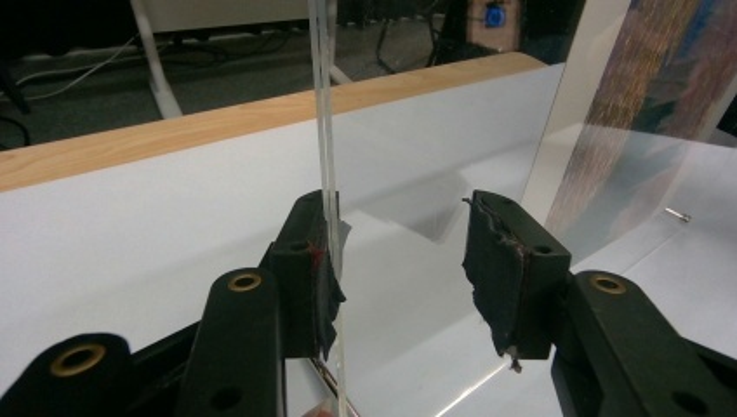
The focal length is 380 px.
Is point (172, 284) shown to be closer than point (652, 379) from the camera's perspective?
No

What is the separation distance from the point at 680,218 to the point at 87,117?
1.747 metres

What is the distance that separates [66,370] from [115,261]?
21.4 centimetres

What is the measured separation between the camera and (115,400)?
2.04 inches

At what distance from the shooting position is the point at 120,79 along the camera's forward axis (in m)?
1.627

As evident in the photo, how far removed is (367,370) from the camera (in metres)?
0.201

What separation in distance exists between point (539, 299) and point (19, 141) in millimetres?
1720

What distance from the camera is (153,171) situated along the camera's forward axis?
0.296m

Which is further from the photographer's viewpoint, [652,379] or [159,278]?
[159,278]

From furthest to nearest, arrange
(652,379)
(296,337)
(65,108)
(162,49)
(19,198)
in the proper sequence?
1. (162,49)
2. (65,108)
3. (19,198)
4. (296,337)
5. (652,379)

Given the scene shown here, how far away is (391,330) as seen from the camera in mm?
218

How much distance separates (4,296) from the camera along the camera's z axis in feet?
0.687

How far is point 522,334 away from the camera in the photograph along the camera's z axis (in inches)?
2.94

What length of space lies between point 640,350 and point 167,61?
6.956 feet

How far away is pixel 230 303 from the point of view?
65mm

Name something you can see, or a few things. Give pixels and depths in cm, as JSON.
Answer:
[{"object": "small metal pin", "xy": [678, 214], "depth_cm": 32.7}]

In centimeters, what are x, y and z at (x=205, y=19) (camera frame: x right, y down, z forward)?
(-65.5, -76.1, 150.8)

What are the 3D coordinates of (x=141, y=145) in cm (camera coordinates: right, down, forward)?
(-21.2, -6.0, 35.0)
